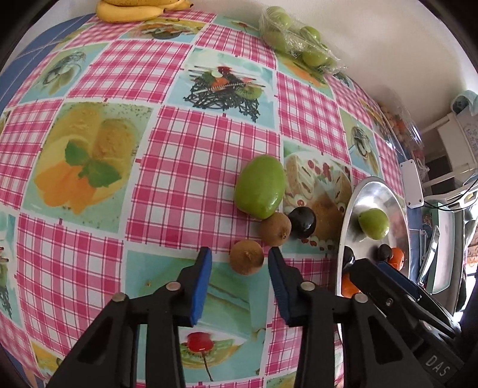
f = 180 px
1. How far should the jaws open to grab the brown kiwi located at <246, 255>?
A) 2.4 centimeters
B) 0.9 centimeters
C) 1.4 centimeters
A)
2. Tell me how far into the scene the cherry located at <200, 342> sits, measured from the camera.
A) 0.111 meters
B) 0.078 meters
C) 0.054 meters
A)
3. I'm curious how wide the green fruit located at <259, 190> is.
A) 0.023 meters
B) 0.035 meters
B)
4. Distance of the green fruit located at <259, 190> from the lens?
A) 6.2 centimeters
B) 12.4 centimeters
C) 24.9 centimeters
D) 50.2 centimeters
B)
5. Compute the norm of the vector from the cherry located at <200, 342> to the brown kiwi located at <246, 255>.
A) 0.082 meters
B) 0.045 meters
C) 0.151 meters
A)
